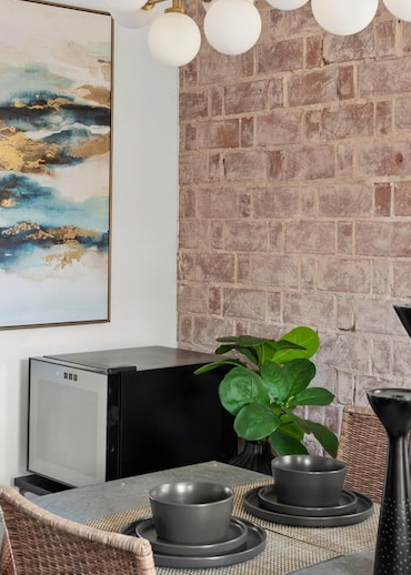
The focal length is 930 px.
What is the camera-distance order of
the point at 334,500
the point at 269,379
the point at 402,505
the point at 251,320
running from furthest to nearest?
the point at 251,320 → the point at 269,379 → the point at 334,500 → the point at 402,505

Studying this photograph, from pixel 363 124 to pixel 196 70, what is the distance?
2.74ft

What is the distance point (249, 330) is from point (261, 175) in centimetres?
53

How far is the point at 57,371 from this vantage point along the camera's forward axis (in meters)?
2.94

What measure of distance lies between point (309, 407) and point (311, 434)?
11cm

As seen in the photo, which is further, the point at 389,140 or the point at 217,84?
the point at 217,84

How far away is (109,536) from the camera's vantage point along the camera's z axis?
1446 millimetres

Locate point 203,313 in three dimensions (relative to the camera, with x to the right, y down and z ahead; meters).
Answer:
(-0.01, 0.09, 3.37)

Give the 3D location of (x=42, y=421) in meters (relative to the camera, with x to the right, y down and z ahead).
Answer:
(-0.53, 0.43, 3.01)

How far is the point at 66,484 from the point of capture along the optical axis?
292 centimetres

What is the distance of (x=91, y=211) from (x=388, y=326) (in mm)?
1100

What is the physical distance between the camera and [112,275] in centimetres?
329

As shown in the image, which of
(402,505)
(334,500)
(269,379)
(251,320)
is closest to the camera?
(402,505)

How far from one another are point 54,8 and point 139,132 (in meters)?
0.53

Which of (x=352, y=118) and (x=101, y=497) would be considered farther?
(x=352, y=118)

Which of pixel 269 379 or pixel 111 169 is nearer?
pixel 269 379

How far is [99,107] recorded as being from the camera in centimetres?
321

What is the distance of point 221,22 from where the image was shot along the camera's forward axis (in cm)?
175

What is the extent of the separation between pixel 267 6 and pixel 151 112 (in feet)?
1.88

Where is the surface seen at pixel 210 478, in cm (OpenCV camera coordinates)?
(1, 47, 228)

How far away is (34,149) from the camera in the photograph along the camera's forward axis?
9.98 ft

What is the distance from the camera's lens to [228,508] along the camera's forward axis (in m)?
1.74

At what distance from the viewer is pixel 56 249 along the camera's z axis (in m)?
3.11
